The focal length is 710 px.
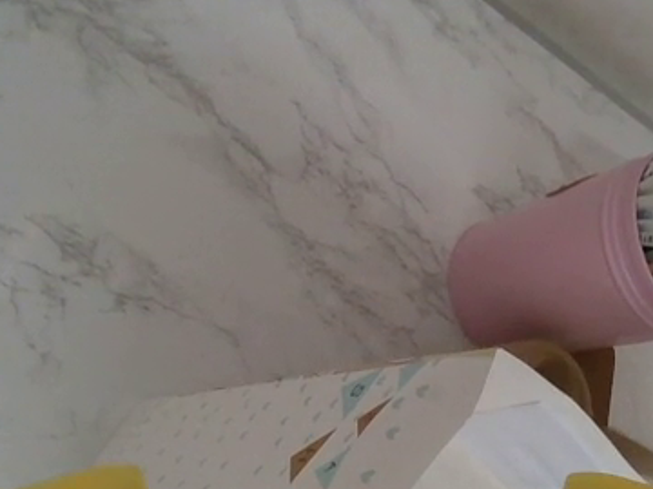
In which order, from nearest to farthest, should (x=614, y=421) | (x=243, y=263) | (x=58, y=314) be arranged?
(x=58, y=314) → (x=243, y=263) → (x=614, y=421)

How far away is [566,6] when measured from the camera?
609 millimetres

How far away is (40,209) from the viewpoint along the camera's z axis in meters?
0.38

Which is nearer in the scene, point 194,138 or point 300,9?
point 194,138

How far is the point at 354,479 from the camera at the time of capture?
0.15 metres

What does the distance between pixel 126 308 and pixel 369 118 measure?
219 mm

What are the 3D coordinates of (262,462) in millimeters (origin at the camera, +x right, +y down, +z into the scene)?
(-18, 61, 194)

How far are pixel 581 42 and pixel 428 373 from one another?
1.810 ft

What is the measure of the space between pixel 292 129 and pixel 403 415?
0.33 meters

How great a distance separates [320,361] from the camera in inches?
17.11

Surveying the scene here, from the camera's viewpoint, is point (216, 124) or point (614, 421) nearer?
point (216, 124)

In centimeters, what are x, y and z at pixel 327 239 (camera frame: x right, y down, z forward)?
(0.1, -0.2, 46.0)

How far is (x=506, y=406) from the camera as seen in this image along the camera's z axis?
0.16 m

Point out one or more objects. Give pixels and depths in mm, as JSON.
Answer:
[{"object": "pink cup", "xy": [561, 279], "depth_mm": 416}]

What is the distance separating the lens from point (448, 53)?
557 millimetres

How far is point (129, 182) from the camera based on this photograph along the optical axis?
0.40m

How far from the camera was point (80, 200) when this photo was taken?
1.270 feet

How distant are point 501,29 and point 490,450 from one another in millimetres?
477
